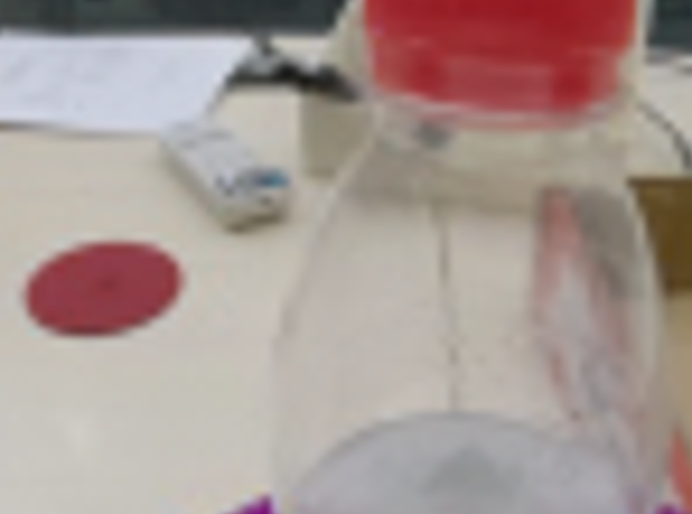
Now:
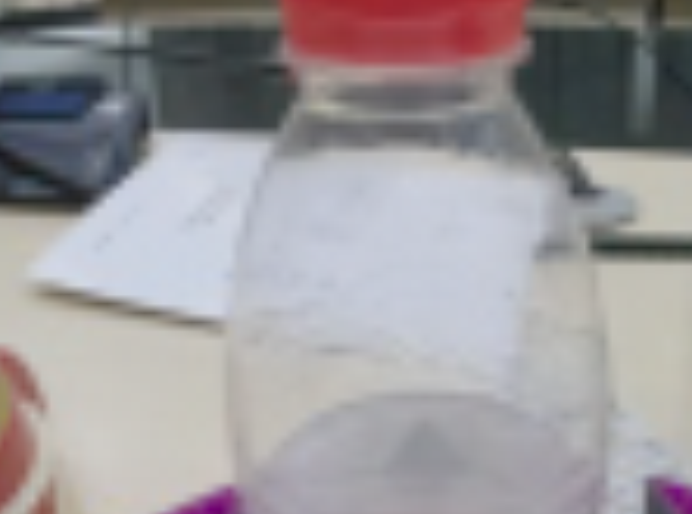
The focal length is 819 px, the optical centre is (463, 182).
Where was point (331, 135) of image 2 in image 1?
moved
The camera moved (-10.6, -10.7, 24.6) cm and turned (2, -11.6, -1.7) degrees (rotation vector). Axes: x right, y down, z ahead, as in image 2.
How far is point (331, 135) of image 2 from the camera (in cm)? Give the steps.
Match in image 1: it moved, so can't triangulate
Depth ~ 10.5 cm
